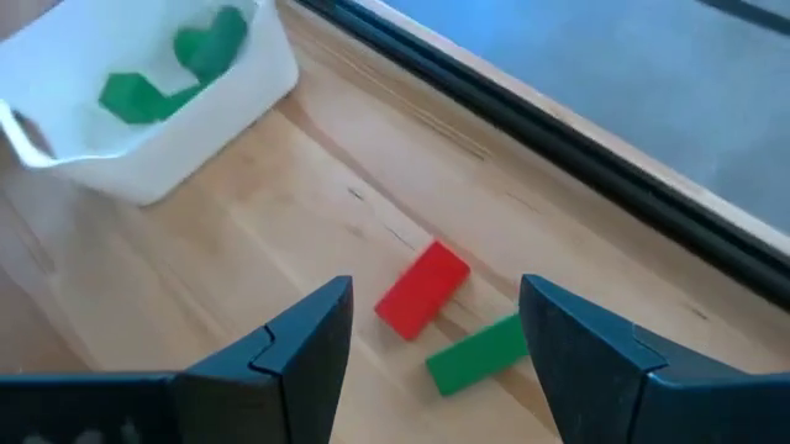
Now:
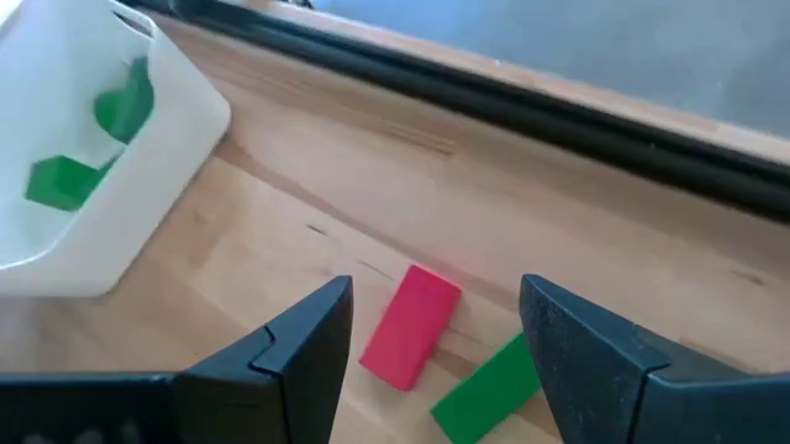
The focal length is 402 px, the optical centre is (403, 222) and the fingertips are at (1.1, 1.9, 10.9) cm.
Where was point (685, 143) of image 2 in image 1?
[676, 198]
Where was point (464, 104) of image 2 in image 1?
[506, 121]
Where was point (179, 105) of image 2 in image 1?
[261, 60]
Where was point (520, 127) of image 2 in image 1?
[546, 152]
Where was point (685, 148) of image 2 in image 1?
[675, 201]
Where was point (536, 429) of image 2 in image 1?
[508, 395]
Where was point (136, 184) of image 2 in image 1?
[207, 117]
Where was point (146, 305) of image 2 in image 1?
[187, 223]
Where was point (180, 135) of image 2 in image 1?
[255, 84]
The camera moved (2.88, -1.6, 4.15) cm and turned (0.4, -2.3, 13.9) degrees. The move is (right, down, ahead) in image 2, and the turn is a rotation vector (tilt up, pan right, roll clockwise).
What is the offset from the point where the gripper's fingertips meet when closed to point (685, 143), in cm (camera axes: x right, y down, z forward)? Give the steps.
In image 1: (676, 198)
Lens distortion: small, but the shift is too small to rely on once the turn is undone
Depth by eye ≈ 20.0 cm
Right of the camera ≈ 14.2 cm
Down from the camera ≈ -4.0 cm
Offset = (right, down, depth) − fingertips = (14.2, -4.0, 20.0) − (1.1, 1.9, 10.9) = (13.1, -5.9, 9.1) cm
Between the fingers? no
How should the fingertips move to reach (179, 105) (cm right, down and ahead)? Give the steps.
In image 1: (261, 60)
Lens distortion: small
With the camera's turn undone = (261, 60) rotated by (-0.4, 2.3, -13.9) degrees = (245, 102)
Shift in x = 245 − 179 = 66 px
Pixels from centre = 245 − 403 = -158 px
Depth = (focal length × move right − pixels from centre × move ahead) ÷ shift = (402 × 2.88 − (-158) × 4.15) ÷ 66 = (1157.76 − (-655.7)) ÷ 66 = 1813.46 ÷ 66 = 27.5 cm
Right of the camera ≈ -15.5 cm
Down from the camera ≈ -8.2 cm
Offset = (right, down, depth) − fingertips = (-15.5, -8.2, 27.5) − (1.1, 1.9, 10.9) = (-16.6, -10.1, 16.6) cm
Between the fingers? no
